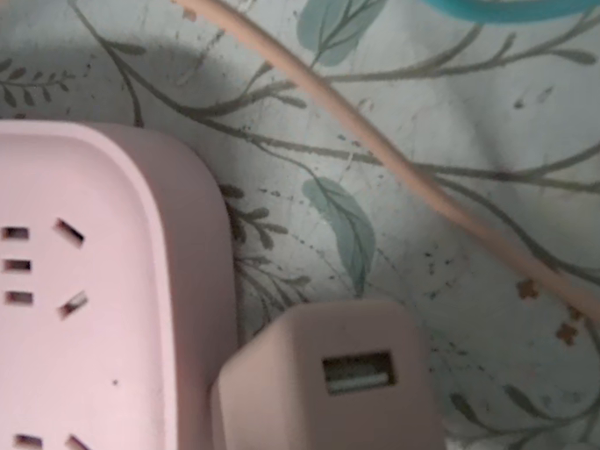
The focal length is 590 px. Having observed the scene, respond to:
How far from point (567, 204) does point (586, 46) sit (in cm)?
2.8

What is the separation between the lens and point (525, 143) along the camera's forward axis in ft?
0.375

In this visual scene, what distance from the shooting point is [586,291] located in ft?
0.369

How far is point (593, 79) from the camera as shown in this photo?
10.9 centimetres

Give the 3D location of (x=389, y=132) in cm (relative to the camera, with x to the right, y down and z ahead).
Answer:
(1.9, -1.8, 12.4)

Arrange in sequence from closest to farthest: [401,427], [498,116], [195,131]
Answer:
1. [401,427]
2. [498,116]
3. [195,131]

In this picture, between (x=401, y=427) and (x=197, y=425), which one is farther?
(x=197, y=425)

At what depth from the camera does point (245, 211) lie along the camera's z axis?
5.42 inches

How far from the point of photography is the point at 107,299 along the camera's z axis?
11.6cm

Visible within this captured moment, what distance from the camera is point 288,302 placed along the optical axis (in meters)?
0.136

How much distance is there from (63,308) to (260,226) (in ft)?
0.146

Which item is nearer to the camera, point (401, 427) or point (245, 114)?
point (401, 427)

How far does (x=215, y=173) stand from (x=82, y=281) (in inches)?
1.51

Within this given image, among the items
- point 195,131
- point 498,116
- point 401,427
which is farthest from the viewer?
point 195,131

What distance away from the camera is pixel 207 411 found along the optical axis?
0.122 meters

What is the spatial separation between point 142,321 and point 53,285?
2.2cm

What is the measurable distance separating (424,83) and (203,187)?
51 millimetres

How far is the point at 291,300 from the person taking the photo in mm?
135

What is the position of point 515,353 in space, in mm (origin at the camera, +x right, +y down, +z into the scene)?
(43, 24, 118)

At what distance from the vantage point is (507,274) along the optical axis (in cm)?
11.8

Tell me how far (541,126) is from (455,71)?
0.064 ft

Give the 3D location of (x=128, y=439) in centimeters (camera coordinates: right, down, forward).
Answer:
(-3.4, 4.0, 11.7)

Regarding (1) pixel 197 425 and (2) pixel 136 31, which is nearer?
(1) pixel 197 425
